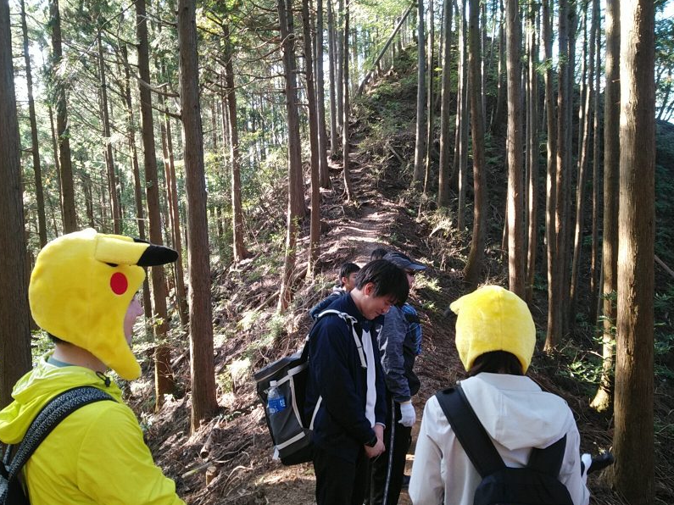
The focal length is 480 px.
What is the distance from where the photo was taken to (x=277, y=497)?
5.22 metres

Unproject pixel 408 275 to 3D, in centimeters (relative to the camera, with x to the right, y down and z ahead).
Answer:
(50, 17, 339)

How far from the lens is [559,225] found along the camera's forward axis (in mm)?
12928

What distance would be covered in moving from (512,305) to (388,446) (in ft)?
7.09

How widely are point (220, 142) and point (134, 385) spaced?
15.5 m

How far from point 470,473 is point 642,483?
196 inches

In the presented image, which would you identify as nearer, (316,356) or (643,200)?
(316,356)

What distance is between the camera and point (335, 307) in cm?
296

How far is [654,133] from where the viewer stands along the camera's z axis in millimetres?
5096

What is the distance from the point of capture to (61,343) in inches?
61.9

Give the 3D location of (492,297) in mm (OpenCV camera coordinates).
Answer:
(628, 187, 1962)

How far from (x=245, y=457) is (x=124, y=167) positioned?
23491mm

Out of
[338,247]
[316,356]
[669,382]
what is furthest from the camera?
[669,382]

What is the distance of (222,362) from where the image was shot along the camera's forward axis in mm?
11396

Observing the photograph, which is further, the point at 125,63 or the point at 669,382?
the point at 669,382

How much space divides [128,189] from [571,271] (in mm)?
25968

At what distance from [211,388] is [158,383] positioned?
4.03m

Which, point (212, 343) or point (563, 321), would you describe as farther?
point (563, 321)

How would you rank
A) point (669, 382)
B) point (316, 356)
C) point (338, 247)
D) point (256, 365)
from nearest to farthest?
point (316, 356)
point (256, 365)
point (338, 247)
point (669, 382)

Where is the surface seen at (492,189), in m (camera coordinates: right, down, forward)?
(6.38, -2.57, 20.04)

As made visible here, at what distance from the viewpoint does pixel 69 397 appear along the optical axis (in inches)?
53.7

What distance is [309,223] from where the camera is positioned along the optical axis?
48.7ft

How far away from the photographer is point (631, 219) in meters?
5.11
